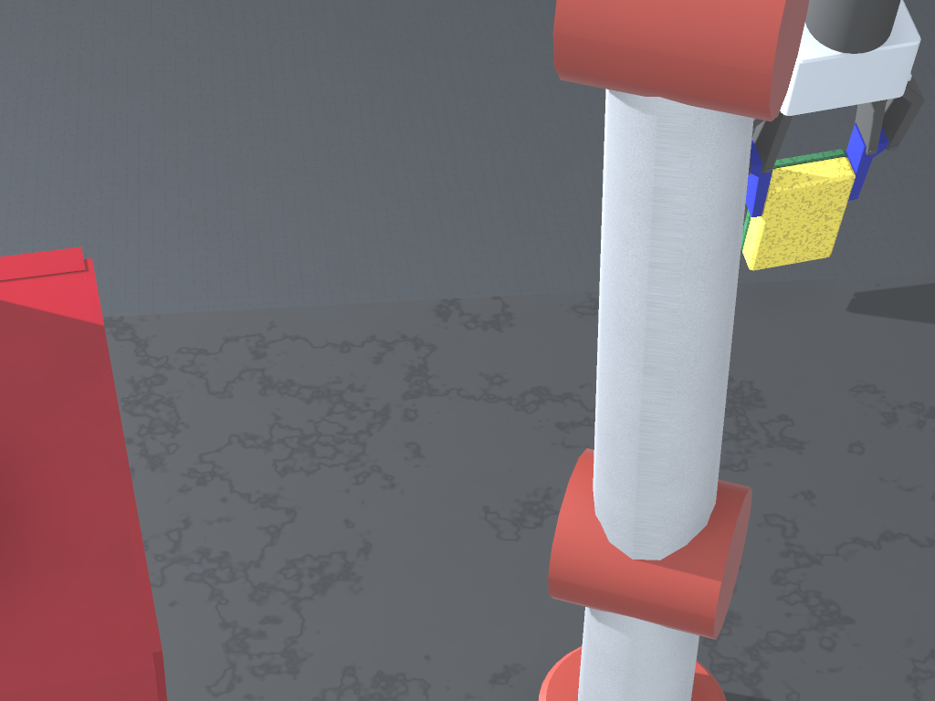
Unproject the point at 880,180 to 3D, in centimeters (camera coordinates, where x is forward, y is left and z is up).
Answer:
(300.8, -56.3, 23.2)

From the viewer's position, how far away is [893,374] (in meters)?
1.481

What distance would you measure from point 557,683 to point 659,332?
1.037 ft

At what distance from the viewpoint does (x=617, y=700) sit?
1.166m

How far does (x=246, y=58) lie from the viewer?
3.205 metres

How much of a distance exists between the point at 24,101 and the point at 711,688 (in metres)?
2.105

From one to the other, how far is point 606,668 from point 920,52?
89.40 inches

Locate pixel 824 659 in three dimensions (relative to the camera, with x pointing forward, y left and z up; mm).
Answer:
(1283, -207, -179)

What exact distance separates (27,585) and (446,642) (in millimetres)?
544

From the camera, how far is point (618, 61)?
2.795 ft

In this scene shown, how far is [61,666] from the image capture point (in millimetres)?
739

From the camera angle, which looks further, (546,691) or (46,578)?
(546,691)

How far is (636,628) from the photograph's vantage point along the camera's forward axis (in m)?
1.127

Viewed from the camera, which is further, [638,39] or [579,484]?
[579,484]

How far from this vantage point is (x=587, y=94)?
124.18 inches

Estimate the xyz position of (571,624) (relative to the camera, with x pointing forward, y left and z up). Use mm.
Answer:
(1299, -61, -161)

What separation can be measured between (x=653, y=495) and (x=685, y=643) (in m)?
0.127

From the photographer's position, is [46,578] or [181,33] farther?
[181,33]

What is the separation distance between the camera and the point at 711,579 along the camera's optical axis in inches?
42.64

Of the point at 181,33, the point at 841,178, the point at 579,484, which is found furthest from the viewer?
the point at 181,33

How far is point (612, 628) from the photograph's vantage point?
113.5 cm

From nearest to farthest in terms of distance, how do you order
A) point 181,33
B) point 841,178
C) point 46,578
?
point 46,578
point 841,178
point 181,33

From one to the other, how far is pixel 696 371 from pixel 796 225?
0.511 m
